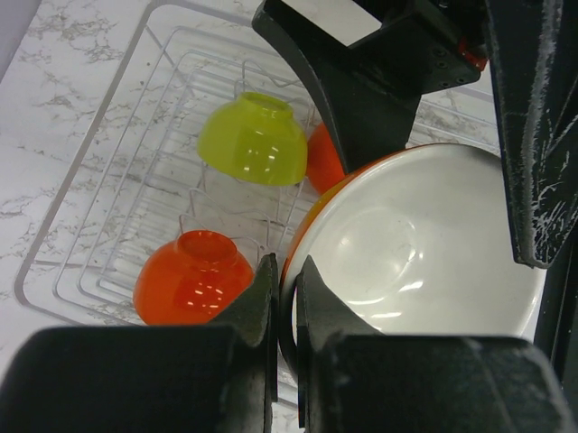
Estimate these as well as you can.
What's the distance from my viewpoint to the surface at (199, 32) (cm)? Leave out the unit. 45.4
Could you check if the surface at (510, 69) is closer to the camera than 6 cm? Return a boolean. False
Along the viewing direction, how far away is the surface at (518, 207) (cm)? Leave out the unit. 10.5
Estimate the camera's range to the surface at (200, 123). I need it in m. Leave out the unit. 0.433
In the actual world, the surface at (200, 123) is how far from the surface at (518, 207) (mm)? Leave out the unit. 392
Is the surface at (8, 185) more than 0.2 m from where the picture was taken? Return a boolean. True
